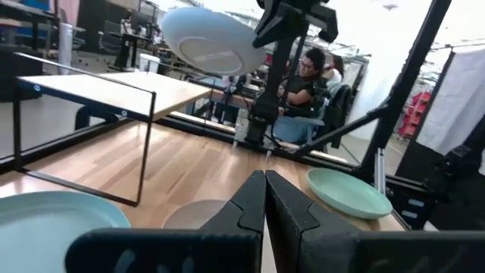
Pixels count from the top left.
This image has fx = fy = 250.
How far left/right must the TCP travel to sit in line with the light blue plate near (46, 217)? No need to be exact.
left: 27 centimetres
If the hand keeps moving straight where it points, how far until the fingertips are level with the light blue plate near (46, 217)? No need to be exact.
16 centimetres
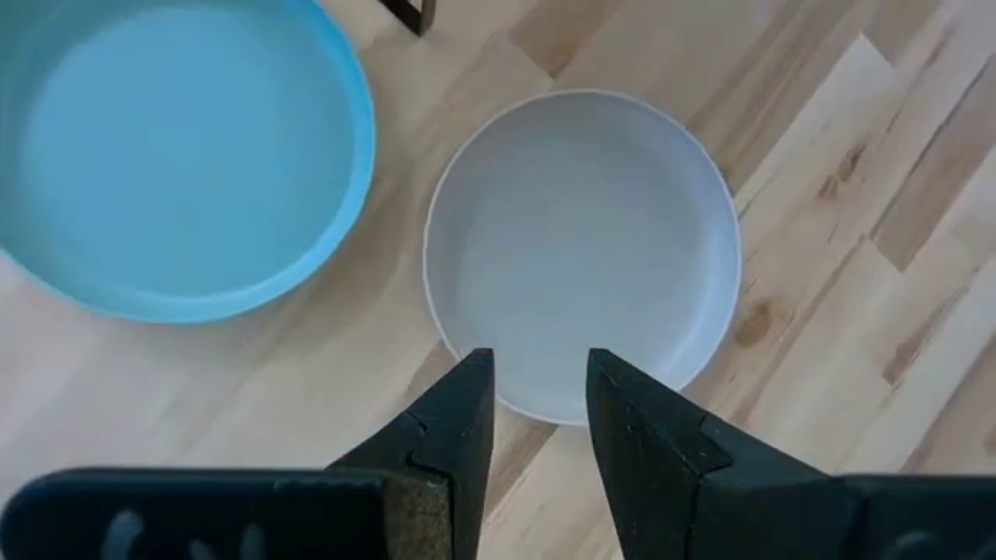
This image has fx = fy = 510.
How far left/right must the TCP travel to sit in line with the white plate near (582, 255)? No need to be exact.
right: 4 centimetres
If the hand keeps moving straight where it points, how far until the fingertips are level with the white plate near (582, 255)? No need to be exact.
19 centimetres
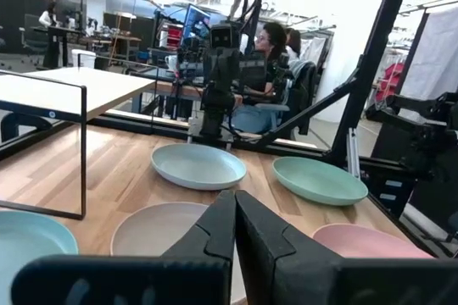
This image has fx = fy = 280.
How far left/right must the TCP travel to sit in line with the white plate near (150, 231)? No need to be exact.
left: 9 centimetres
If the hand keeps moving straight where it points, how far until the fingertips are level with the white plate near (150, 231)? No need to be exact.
22 centimetres
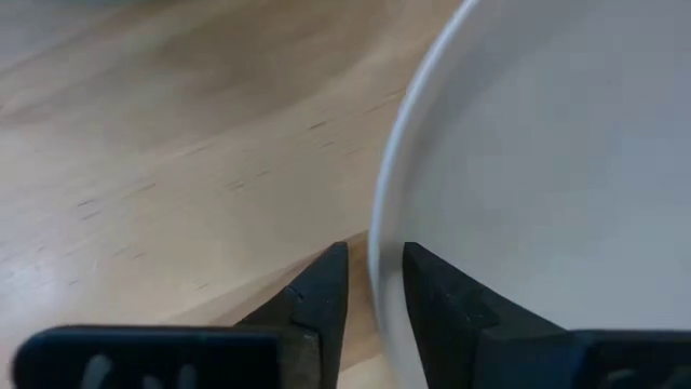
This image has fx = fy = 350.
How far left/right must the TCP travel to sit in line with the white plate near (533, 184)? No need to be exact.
right: 5 centimetres
